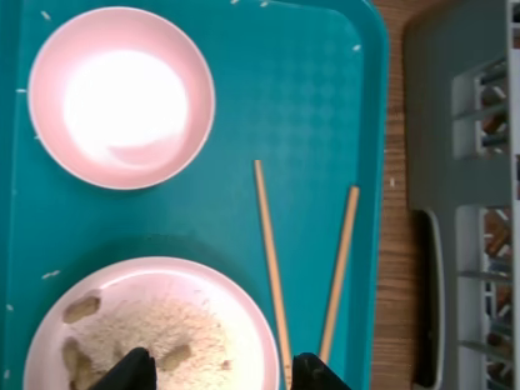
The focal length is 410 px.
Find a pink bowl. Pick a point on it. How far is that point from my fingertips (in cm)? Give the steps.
Where the fingertips would meet: at (220, 369), depth ≈ 9.5 cm
Pink bowl: at (121, 91), depth ≈ 30.1 cm
Forward = object depth − fingertip depth = 30.1 − 9.5 = 20.6 cm
Right of the fingertips ≈ -7.5 cm
Down from the fingertips ≈ -13.3 cm
Total distance = √(forward² + right² + down²) = √(20.6² + (-7.5)² + (-13.3)²) = 25.6 cm
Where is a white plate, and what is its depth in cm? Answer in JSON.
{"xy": [155, 276], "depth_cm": 31.3}
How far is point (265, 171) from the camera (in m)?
0.330
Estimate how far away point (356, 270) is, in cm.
34.0
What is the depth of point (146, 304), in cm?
31.2
